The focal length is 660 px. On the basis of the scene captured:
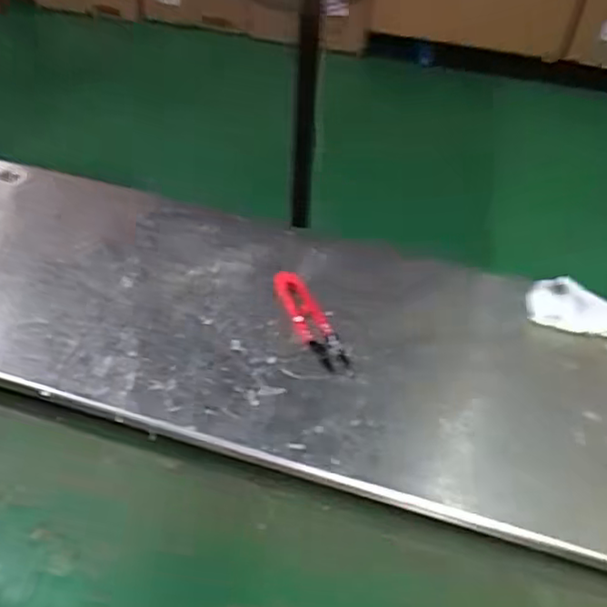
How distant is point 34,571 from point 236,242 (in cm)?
28.2

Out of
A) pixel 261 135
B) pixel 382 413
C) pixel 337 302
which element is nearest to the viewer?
pixel 382 413

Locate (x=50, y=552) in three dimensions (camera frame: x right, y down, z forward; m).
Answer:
(-0.154, 0.152, 0.403)

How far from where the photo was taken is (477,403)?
0.454 m

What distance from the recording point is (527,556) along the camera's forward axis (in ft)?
1.277

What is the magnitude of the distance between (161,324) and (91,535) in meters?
0.153

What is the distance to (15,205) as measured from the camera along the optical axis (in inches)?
23.30

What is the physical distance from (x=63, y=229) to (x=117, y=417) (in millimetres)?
218

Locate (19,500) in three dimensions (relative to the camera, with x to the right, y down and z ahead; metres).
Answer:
(-0.183, 0.127, 0.426)

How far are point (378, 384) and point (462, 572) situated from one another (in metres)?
0.130

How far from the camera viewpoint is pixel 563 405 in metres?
0.456

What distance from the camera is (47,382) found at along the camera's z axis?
44.0 centimetres

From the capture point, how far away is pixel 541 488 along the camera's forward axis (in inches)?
16.15

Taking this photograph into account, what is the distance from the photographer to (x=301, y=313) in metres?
0.496

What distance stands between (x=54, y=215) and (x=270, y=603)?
0.383 metres

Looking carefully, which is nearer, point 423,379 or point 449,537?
point 449,537

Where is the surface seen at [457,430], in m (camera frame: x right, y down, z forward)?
(0.101, 0.083, 0.432)

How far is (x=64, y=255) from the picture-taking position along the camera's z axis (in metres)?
0.548

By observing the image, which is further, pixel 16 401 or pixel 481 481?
pixel 16 401

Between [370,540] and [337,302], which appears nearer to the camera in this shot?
[370,540]

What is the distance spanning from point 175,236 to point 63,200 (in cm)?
12.7

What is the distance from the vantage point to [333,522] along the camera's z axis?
0.408 meters

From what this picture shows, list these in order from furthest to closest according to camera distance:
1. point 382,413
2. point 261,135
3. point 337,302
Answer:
point 261,135 > point 337,302 > point 382,413
